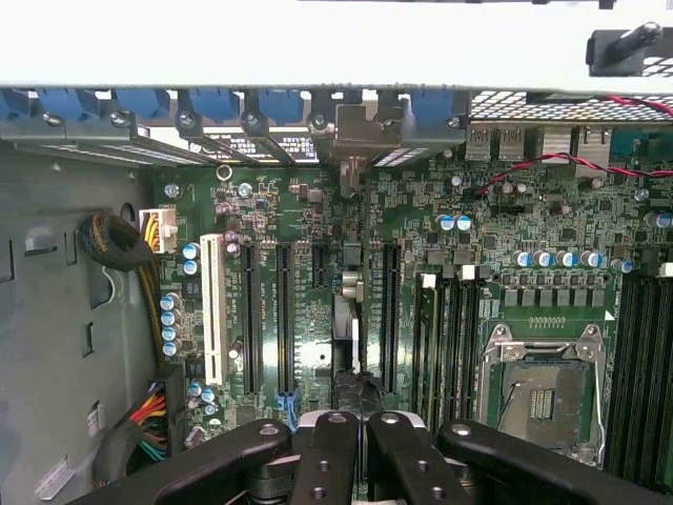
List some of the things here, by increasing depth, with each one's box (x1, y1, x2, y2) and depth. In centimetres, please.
- blue plastic clip: [189, 87, 240, 121]; 11.4 cm
- blue plastic clip: [37, 88, 100, 122]; 11.4 cm
- blue plastic clip: [410, 89, 453, 126]; 11.4 cm
- blue plastic clip: [115, 88, 170, 119]; 11.4 cm
- blue plastic clip: [259, 89, 304, 125]; 11.5 cm
- multicolored wire bundle: [476, 153, 673, 197]; 21.7 cm
- multicolored wire bundle: [130, 391, 167, 461]; 22.0 cm
- white PCI slot: [200, 234, 227, 385]; 22.5 cm
- blue capacitor: [456, 216, 472, 231]; 23.0 cm
- blue capacitor: [440, 216, 455, 231]; 23.1 cm
- black RAM slot: [380, 244, 401, 392]; 23.3 cm
- black RAM slot: [311, 244, 329, 288]; 23.4 cm
- black RAM slot: [276, 244, 295, 393]; 23.7 cm
- blue capacitor: [162, 326, 178, 342]; 23.7 cm
- black expansion slot: [241, 244, 263, 393]; 24.1 cm
- black expansion slot: [441, 279, 481, 421]; 24.4 cm
- green motherboard: [154, 157, 673, 465]; 24.5 cm
- blue capacitor: [201, 388, 216, 403]; 24.7 cm
- black expansion slot: [604, 274, 673, 492]; 25.5 cm

